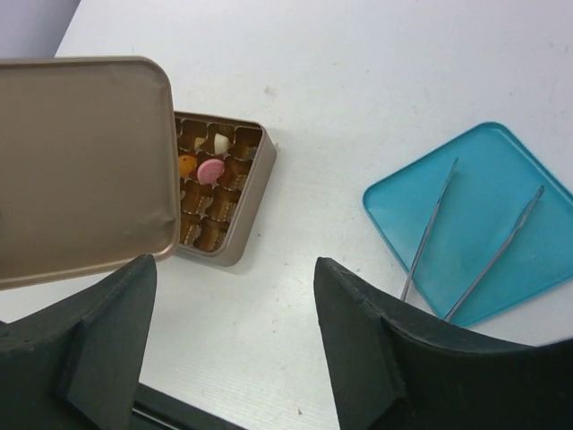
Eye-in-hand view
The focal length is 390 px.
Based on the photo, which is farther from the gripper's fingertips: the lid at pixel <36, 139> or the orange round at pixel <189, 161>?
the orange round

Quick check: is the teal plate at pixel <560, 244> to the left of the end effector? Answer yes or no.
no

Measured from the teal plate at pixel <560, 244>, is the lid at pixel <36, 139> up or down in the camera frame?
up

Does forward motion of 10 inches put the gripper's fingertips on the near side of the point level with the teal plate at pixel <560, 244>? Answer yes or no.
no

